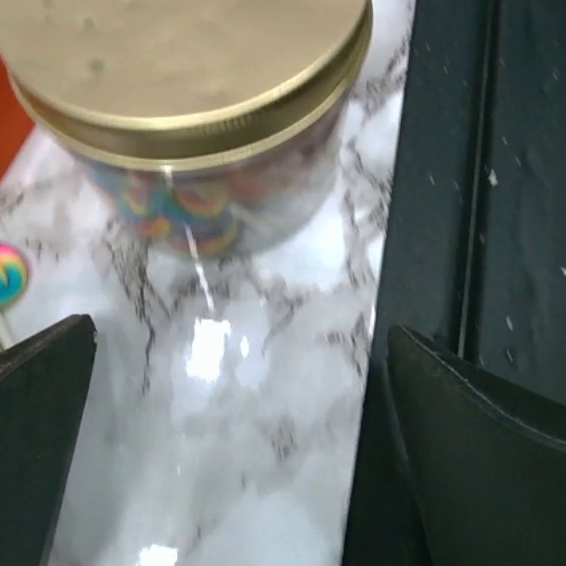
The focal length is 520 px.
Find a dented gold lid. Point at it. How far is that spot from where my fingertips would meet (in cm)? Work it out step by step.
Where the fingertips would meet: at (240, 338), depth: about 14.9 cm
Dented gold lid: at (163, 56), depth: about 10.2 cm
Ahead = object depth - fingertip depth = 10.2 - 14.9 = -4.7 cm
Right of the fingertips: about -1.3 cm
Down from the fingertips: about -6.1 cm
Straight-line distance = sqrt(ahead^2 + right^2 + down^2) = sqrt((-4.7)^2 + (-1.3)^2 + (-6.1)^2) = 7.8 cm
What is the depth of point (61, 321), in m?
0.14
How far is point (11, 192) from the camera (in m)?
0.17
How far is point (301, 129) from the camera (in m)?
0.11
